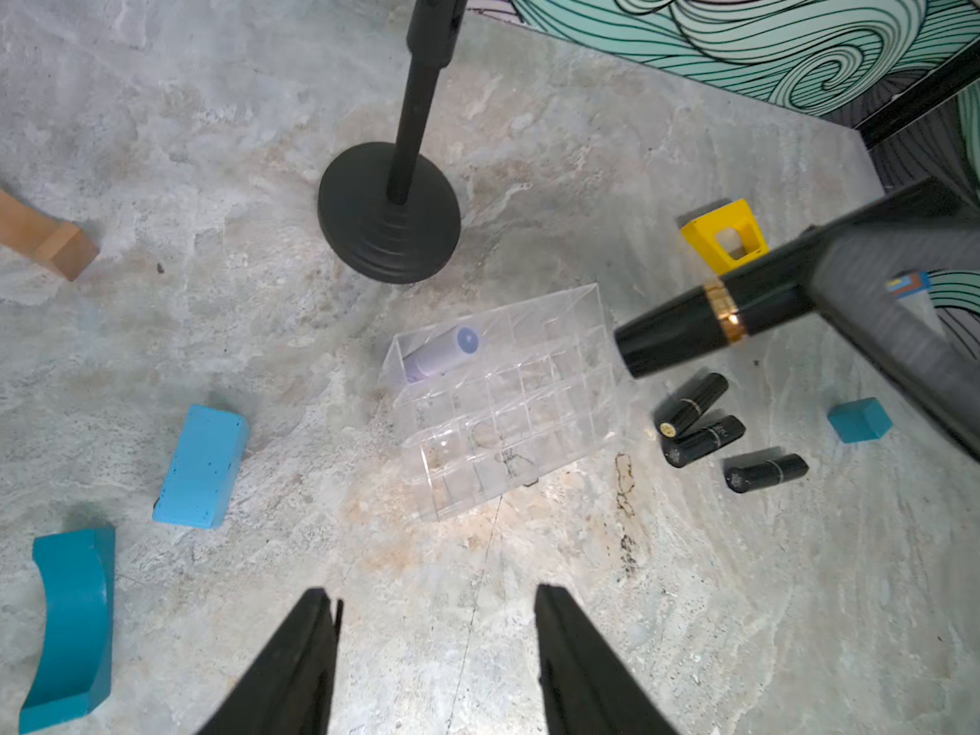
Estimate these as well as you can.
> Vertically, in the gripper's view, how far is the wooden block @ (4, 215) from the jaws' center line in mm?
Offset is 57 mm up.
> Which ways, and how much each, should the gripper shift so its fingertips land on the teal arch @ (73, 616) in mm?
Move 178 mm left, 103 mm down and 68 mm forward.
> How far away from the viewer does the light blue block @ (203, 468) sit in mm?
217 mm.
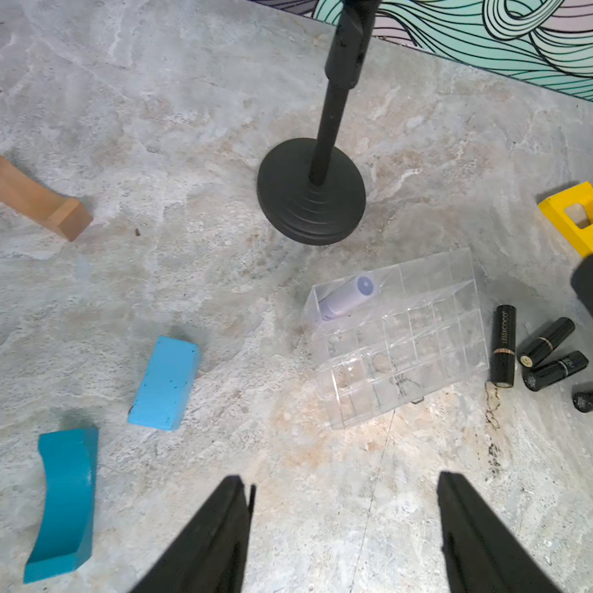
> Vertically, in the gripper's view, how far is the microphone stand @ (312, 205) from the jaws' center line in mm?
Offset is 20 mm up.
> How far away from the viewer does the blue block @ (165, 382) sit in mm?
232 mm.
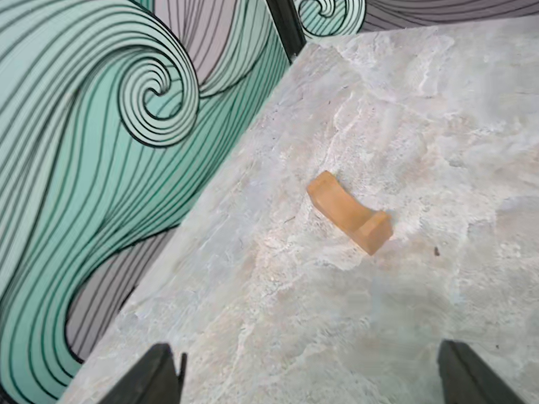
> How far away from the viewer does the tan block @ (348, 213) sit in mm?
290 mm.
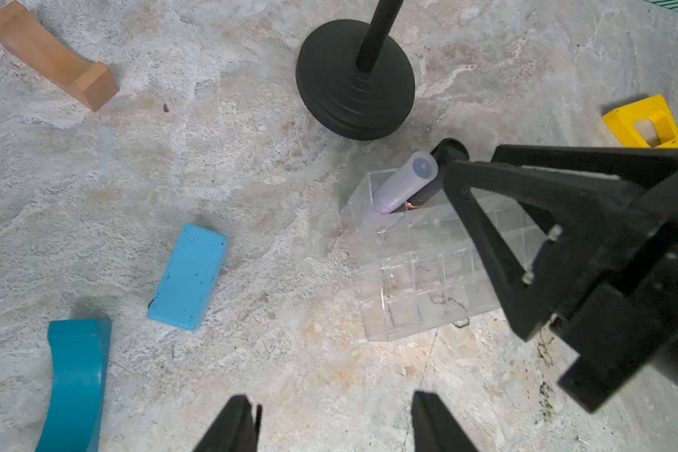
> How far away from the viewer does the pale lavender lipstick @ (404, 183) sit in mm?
211 mm.
